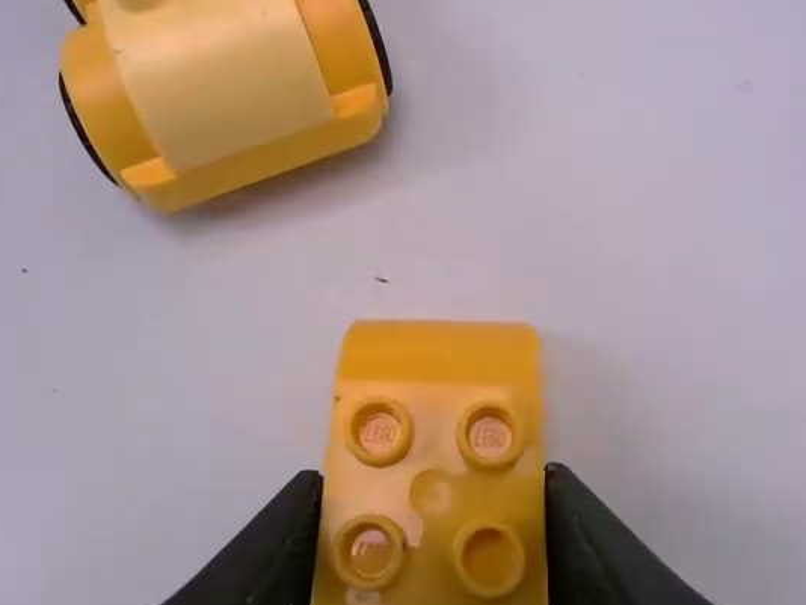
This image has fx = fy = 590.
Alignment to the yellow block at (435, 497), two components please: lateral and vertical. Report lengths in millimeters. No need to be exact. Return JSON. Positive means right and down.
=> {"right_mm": 0, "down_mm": -12}
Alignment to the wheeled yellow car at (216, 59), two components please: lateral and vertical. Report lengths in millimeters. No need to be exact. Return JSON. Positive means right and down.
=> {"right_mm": -37, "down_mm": -63}
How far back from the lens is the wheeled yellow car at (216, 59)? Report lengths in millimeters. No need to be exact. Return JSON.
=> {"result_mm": 101}
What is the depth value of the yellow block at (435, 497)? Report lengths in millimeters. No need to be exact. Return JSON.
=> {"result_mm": 80}
